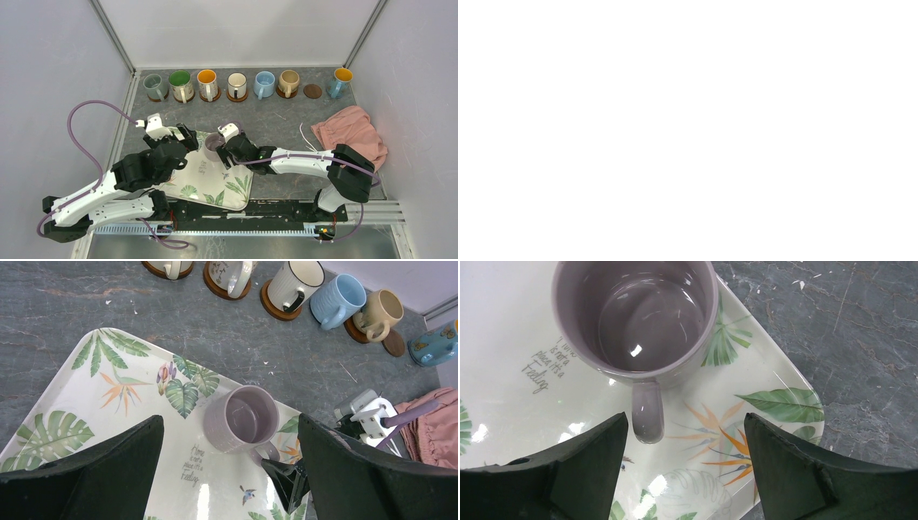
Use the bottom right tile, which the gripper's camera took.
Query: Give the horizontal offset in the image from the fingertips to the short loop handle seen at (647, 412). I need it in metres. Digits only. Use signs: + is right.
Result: -0.022
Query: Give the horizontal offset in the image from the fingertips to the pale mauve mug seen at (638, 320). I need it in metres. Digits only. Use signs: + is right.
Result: -0.039
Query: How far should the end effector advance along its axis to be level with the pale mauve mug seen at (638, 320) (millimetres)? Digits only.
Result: 85
